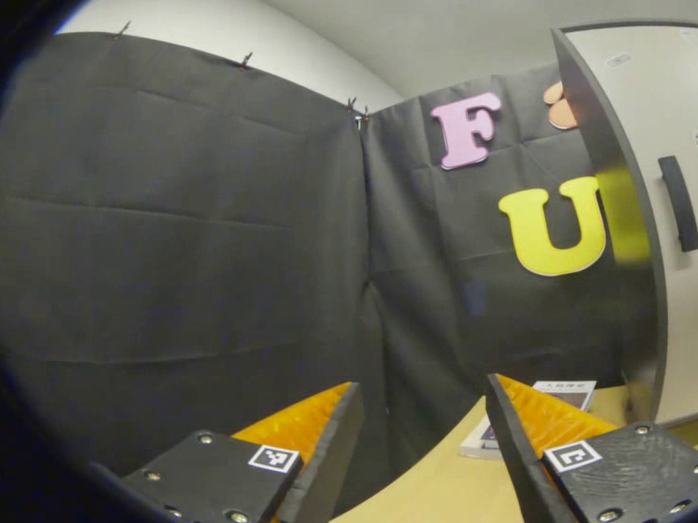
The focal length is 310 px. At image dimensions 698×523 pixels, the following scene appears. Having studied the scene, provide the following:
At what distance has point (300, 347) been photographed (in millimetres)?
886

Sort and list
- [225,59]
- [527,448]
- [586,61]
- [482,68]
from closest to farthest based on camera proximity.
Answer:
1. [527,448]
2. [586,61]
3. [225,59]
4. [482,68]

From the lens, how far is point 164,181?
65.7 centimetres

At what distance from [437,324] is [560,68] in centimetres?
102.3

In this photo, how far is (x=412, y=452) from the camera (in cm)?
111.5

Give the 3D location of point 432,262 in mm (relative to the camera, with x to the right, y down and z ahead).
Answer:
(304, 6, 1074)

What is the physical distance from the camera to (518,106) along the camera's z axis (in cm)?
88.6

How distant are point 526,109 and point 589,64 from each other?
0.699 m

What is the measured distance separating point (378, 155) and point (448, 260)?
0.586m

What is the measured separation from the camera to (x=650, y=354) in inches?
10.58

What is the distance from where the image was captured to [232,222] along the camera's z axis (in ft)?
2.626

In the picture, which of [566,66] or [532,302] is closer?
[566,66]

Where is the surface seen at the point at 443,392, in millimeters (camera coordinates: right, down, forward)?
(338, 595, 1044)

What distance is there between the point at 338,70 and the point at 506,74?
143.4cm

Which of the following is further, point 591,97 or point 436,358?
point 436,358

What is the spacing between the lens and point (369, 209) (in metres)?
1.204

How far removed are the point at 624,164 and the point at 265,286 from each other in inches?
34.93

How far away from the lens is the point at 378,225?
117.2 centimetres

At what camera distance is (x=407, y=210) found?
113.3cm

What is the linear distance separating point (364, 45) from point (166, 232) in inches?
93.97

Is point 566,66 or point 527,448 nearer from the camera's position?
point 527,448

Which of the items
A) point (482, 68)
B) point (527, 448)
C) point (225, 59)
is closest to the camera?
point (527, 448)

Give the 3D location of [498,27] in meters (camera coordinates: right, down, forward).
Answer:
(1.041, -2.122, 1.476)
